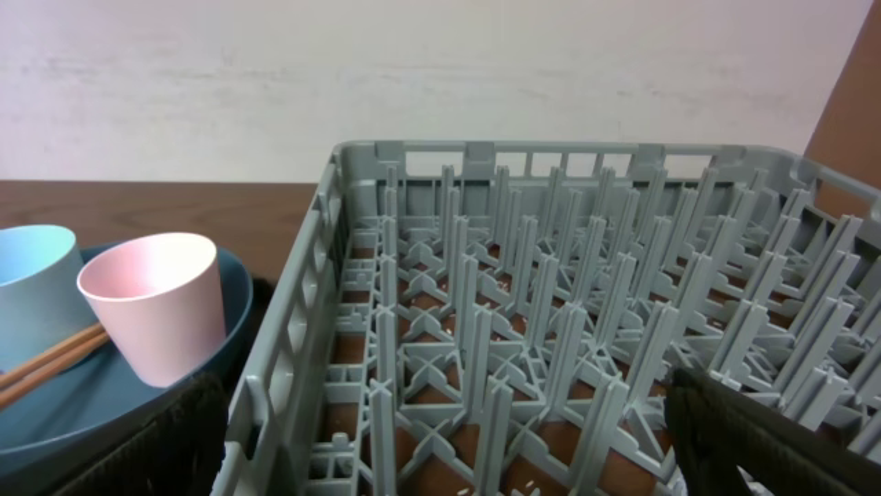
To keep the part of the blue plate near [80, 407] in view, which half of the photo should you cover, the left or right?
Right.
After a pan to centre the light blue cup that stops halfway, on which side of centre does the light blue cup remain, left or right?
Left.
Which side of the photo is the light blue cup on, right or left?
Left.
